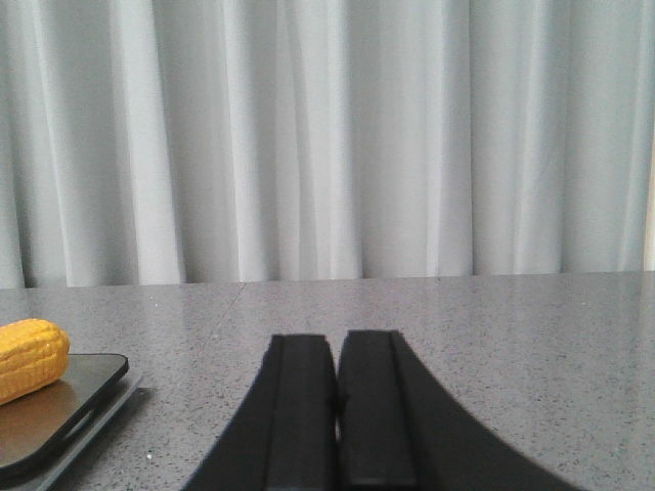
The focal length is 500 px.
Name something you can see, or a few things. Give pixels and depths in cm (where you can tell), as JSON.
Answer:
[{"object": "corn", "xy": [31, 356], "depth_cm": 33.2}, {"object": "scale", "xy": [57, 408]}]

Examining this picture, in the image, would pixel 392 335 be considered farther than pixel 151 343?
No

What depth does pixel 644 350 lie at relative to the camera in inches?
18.16

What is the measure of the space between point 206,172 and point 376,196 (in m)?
0.255

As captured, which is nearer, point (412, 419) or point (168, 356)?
point (412, 419)

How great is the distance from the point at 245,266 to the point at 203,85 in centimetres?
27.2

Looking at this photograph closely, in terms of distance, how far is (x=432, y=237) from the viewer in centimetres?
73.3

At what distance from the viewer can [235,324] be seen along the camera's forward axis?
56.1 centimetres

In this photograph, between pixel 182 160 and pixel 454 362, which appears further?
pixel 182 160

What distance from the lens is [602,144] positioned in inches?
28.07

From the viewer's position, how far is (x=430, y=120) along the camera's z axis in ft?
2.332

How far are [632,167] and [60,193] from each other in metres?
0.795

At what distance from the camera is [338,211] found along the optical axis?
721 mm

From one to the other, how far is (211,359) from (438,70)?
485 mm

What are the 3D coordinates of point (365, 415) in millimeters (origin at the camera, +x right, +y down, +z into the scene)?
(7, 29, 81)

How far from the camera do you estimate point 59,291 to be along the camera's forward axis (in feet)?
2.342

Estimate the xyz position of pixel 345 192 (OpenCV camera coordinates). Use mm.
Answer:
(30, -58, 716)

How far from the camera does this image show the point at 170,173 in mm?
714
